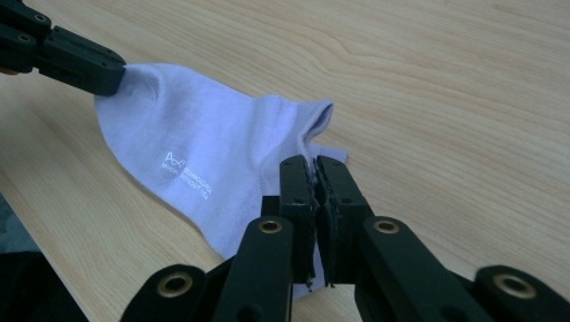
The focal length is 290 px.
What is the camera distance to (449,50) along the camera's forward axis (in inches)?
8.68

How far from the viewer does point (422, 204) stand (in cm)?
16.2

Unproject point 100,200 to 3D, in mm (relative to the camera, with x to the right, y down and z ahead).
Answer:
(-123, 27, 194)

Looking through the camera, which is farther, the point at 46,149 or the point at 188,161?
the point at 46,149

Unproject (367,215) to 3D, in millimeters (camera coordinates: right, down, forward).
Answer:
(21, 14, 75)

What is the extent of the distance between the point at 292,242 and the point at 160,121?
0.435ft

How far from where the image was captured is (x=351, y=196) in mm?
78

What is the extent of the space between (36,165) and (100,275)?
0.377 feet

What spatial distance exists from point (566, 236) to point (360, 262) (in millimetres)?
142

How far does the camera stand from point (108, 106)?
17.1 centimetres

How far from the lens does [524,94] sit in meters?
0.191

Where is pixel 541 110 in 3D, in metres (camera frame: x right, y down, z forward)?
(0.162, -0.032, 0.183)

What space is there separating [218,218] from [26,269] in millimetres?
132

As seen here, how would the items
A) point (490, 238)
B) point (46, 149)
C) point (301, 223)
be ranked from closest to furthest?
1. point (301, 223)
2. point (490, 238)
3. point (46, 149)

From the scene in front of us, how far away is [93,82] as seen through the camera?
16.8cm

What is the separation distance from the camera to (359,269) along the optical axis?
0.236 ft

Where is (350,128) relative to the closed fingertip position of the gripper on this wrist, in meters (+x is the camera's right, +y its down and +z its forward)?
(0.035, -0.028, 0.083)

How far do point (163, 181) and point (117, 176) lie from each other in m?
0.044

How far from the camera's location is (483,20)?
9.15 inches

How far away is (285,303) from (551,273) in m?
0.156

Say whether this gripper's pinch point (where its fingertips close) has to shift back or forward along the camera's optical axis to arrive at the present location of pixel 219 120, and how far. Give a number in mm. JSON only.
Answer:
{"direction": "forward", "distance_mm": 64}

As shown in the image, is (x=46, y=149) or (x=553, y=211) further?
(x=46, y=149)

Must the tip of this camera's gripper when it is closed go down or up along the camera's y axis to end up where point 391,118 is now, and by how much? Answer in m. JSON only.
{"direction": "up", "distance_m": 0.035}

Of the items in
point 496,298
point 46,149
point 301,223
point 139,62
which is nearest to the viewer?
point 496,298

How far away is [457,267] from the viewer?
143 mm

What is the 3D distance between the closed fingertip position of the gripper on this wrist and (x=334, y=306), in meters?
0.073
